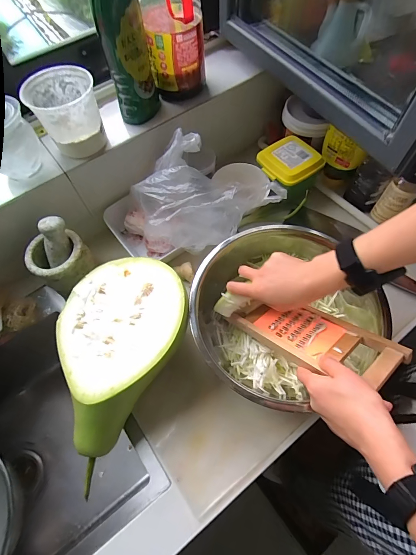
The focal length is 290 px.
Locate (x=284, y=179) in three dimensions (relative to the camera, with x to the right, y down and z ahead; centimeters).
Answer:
(15.8, -20.1, 60.4)

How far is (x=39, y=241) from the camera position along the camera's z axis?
0.541m

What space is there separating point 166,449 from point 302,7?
0.871 meters

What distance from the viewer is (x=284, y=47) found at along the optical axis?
0.560 m

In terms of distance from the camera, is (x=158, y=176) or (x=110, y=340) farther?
(x=158, y=176)

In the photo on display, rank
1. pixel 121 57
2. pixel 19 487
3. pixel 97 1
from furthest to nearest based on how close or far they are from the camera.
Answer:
1. pixel 19 487
2. pixel 121 57
3. pixel 97 1

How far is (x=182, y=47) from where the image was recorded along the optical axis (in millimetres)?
529

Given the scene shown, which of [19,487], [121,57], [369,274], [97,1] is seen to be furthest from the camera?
[19,487]

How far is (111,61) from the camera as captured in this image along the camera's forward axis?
496mm

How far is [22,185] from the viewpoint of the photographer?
536 mm

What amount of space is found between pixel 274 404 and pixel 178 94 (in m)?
0.611

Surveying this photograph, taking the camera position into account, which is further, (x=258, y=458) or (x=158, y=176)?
(x=158, y=176)

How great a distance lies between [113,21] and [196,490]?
738 millimetres

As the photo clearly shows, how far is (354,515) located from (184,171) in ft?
2.261

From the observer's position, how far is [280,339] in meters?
0.447

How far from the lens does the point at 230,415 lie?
1.642ft

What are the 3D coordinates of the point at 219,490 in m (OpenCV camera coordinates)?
(0.017, 0.317, 0.437)

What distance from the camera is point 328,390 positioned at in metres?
0.337

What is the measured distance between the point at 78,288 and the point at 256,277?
0.301 meters

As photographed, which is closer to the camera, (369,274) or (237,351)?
(369,274)

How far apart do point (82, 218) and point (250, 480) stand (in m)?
0.577

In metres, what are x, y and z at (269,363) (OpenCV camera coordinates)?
(0.099, 0.139, 0.477)

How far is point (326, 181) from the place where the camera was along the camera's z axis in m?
0.696
